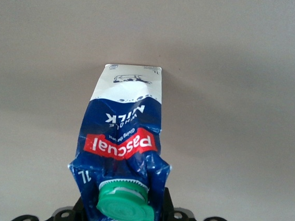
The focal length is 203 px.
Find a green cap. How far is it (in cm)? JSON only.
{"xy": [123, 200], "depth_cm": 11.0}
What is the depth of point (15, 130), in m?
0.331
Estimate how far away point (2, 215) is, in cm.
47.5
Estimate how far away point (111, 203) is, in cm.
11.3
